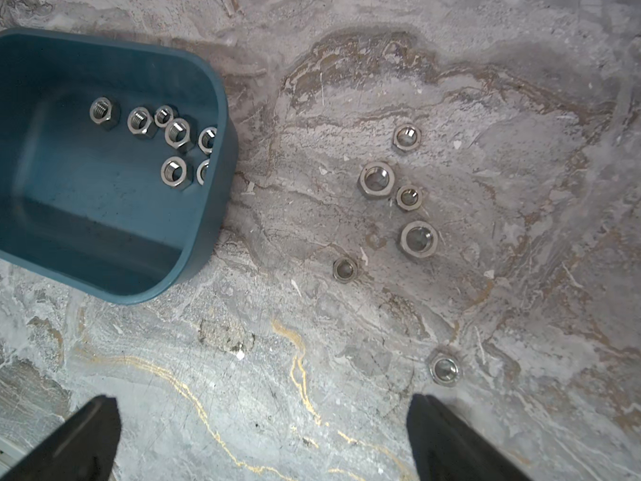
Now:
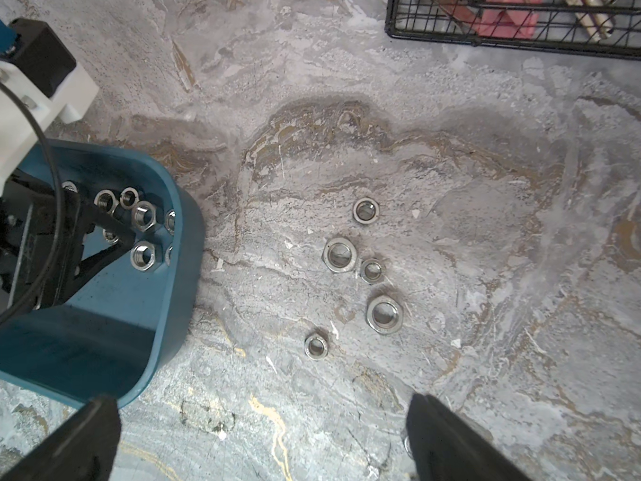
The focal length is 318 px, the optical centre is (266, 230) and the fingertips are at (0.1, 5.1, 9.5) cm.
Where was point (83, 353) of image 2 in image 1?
[104, 264]
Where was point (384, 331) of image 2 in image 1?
[416, 259]
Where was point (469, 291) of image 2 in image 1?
[507, 223]
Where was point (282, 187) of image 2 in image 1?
[321, 114]
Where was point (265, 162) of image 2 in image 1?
[305, 89]
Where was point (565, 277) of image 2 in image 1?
[608, 213]
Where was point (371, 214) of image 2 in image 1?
[412, 141]
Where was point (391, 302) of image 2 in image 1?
[427, 226]
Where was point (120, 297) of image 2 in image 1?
[146, 215]
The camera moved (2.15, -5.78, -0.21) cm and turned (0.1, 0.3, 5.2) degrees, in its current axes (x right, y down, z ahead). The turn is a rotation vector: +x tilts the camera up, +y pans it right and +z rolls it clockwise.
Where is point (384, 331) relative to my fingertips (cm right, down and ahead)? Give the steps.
Same point in image 1: (416, 259)
Lens distortion: small
Corrected for the turn = (416, 259) rotated by (-0.1, -0.3, -5.2) degrees = (416, 246)
Disparity in y = 246 − 331 = -85 px
Pixels from centre = 246 − 230 = 16 px
Depth = (focal length × move down − pixels from centre × move ahead) / disparity = (318 × (-5.78) − 16 × (-0.21)) / (-85) = (-1838.04 − (-3.36)) / (-85) = -1834.68 / (-85) = 21.6 cm
Right of the camera ≈ 8.1 cm
Down from the camera ≈ 6.4 cm
From the fingertips = (right, down, depth) − fingertips = (8.1, 6.4, 21.6) − (0.1, 5.1, 9.5) = (8.0, 1.3, 12.1) cm
Would the fingertips close on that exact spot? no
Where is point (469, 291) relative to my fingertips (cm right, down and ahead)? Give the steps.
Same point in image 1: (507, 223)
Lens distortion: small
Corrected for the turn = (507, 223) rotated by (-0.1, -0.3, -5.2) degrees = (503, 202)
Disparity in y = 202 − 291 = -89 px
Pixels from centre = 202 − 230 = -28 px
Depth = (focal length × move down − pixels from centre × move ahead) / disparity = (318 × (-5.78) − (-28) × (-0.21)) / (-89) = (-1838.04 − 5.88) / (-89) = -1843.92 / (-89) = 20.7 cm
Right of the camera ≈ 13.3 cm
Down from the camera ≈ 3.7 cm
From the fingertips = (right, down, depth) − fingertips = (13.3, 3.7, 20.7) − (0.1, 5.1, 9.5) = (13.2, -1.4, 11.2) cm
Would the fingertips close on that exact spot? no
